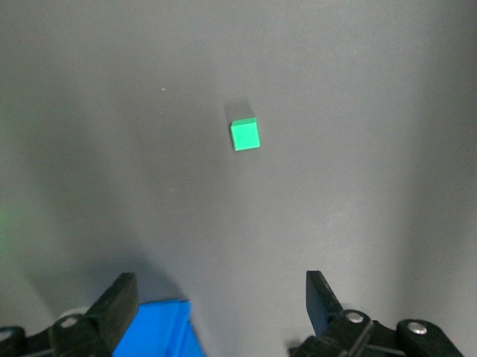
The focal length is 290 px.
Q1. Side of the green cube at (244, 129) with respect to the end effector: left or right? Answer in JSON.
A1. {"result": "right"}

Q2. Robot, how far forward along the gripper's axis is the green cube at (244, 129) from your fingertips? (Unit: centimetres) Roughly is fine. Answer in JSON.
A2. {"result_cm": 26}

